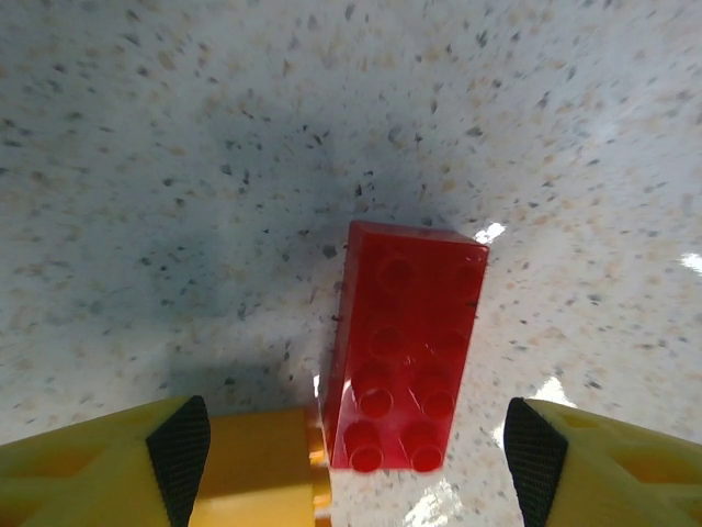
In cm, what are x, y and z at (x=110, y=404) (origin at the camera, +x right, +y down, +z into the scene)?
(-6.6, 3.9, 11.6)

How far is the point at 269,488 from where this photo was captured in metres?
0.096

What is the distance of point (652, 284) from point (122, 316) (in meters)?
0.159

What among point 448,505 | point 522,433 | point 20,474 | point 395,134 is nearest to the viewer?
point 20,474

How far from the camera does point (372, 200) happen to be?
0.114 meters

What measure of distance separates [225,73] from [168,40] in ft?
0.046

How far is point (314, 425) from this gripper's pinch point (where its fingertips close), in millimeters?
39

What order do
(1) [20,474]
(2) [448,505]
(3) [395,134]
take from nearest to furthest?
1. (1) [20,474]
2. (3) [395,134]
3. (2) [448,505]

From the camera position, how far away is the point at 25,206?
0.332 ft

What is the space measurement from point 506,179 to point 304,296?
65mm

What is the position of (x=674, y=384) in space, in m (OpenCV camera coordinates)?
(0.113, 0.043, 0.147)

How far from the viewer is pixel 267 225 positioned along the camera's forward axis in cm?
11.1

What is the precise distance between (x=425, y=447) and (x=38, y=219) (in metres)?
0.111

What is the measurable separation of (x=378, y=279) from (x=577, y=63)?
0.267 feet

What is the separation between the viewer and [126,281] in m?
0.109

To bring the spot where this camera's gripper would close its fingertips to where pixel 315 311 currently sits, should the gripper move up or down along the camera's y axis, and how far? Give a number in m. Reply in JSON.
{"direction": "up", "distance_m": 0.021}

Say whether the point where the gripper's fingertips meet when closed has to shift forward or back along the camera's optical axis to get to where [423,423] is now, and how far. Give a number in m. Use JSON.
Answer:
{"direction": "forward", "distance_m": 0.018}

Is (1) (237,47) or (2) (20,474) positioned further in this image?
(1) (237,47)

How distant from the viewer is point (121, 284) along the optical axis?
0.109 m

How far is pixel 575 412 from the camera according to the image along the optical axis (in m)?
0.081

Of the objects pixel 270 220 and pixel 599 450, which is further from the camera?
pixel 270 220

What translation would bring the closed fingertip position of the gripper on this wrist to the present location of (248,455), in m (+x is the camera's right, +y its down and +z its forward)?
(-0.027, 0.013, 0.013)

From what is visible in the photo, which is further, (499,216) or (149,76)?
(499,216)

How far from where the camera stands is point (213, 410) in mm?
122

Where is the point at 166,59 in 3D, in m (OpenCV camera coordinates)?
(-0.043, -0.047, 0.098)

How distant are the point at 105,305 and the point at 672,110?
0.167 m

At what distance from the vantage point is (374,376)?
0.346ft
